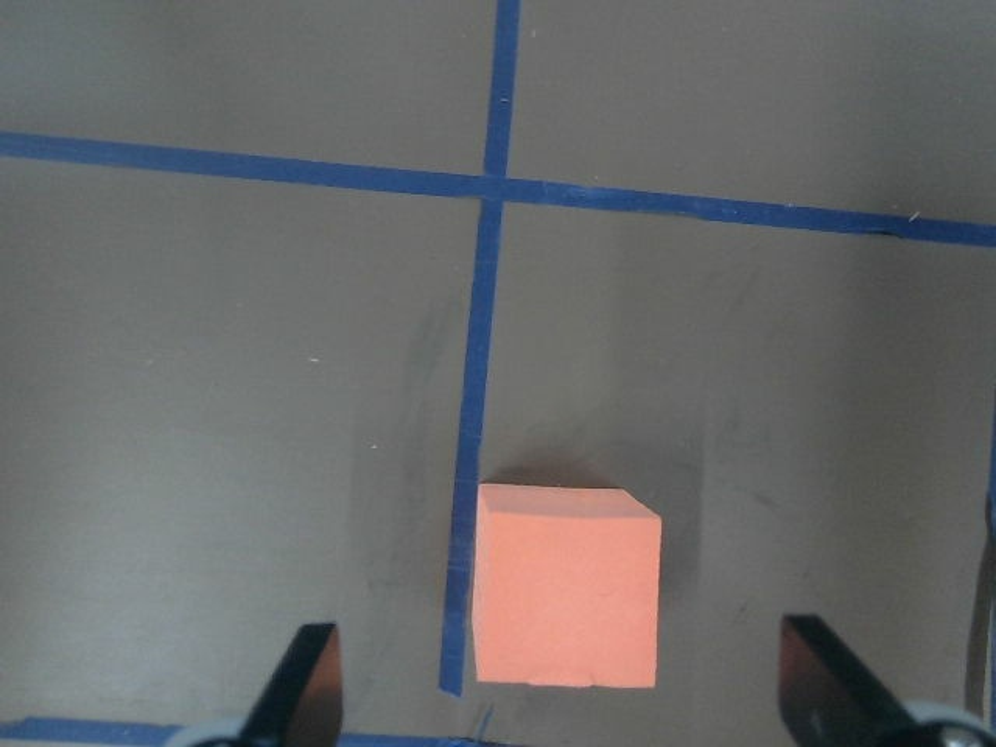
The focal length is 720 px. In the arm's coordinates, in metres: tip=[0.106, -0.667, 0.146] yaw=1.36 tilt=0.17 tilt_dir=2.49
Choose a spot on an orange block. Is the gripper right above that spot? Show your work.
Orange block: pixel (565, 556)
Spot straight below the gripper: (520, 559)
Gap right in the image ≈ 0.015 m
Gap up in the image ≈ 0.000 m
Image right, in the arm's axes = (cos(yaw), sin(yaw)) = (cos(1.36), sin(1.36)) = (0.209, 0.978)
Image up, in the arm's axes = (-sin(yaw), cos(yaw)) = (-0.978, 0.209)
Move = gap right × image right + gap up × image up = 0.015 × (0.209, 0.978) + 0.000 × (-0.978, 0.209) = (0.003, 0.015) m
Goal = tip + move = (0.106, -0.667) + (0.003, 0.015) = (0.109, -0.652) m
Length of the move = √(0.003² + 0.015²) = 0.015 m
Lined up (within 0.02 m)? 0.015 < 0.02, so yes
